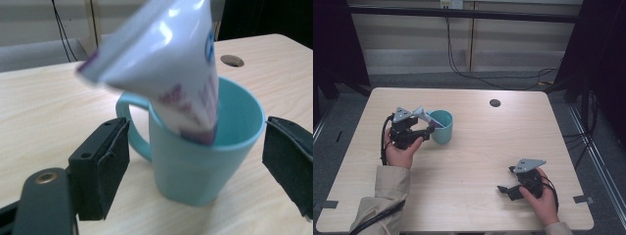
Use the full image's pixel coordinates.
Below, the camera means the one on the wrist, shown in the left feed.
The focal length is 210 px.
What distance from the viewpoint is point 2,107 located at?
287 mm

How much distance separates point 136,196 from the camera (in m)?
0.208

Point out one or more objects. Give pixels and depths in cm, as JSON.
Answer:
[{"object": "mug", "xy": [199, 147], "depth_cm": 12.8}]

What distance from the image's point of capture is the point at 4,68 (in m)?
1.253

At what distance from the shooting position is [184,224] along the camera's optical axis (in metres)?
0.190

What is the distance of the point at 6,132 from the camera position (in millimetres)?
257

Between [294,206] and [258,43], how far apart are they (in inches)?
16.22

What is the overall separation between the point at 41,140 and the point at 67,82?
11.2 centimetres

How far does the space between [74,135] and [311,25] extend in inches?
44.52

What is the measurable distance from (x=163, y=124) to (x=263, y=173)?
16.4 cm

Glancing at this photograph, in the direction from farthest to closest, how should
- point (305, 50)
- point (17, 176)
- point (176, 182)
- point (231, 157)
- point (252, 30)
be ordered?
point (252, 30), point (305, 50), point (17, 176), point (176, 182), point (231, 157)

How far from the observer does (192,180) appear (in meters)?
0.160

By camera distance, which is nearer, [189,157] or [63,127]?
[189,157]

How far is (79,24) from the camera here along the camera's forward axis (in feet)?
4.039

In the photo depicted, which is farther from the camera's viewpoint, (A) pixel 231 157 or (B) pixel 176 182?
(B) pixel 176 182

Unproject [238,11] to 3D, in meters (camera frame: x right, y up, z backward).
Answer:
(0.485, 0.631, -1.215)

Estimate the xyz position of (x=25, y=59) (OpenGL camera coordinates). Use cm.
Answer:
(-74.5, 33.4, -128.6)

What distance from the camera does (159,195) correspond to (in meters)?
0.209
